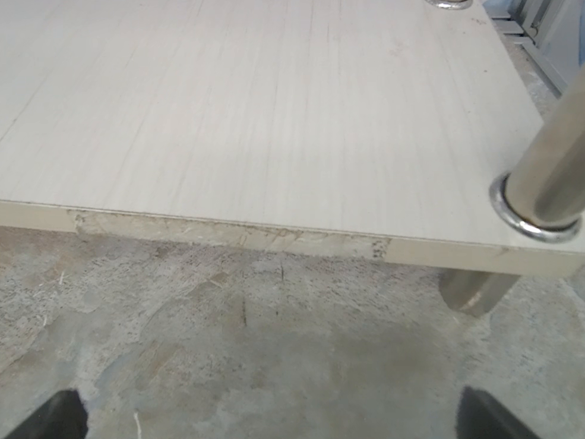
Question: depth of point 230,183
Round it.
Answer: About 6 inches

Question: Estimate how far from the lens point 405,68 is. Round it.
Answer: About 8 inches

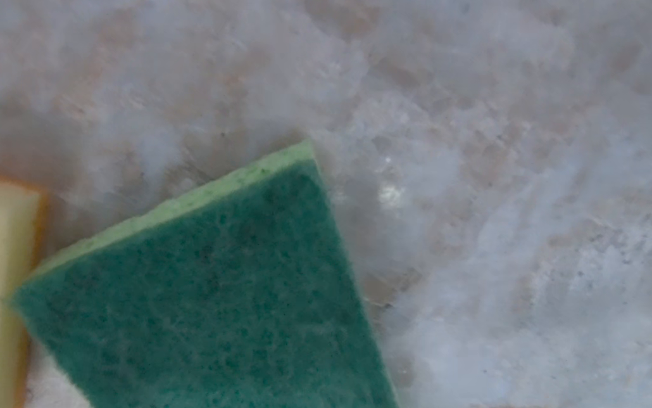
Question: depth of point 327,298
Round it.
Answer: About 4 inches

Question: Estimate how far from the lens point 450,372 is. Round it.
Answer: About 5 inches

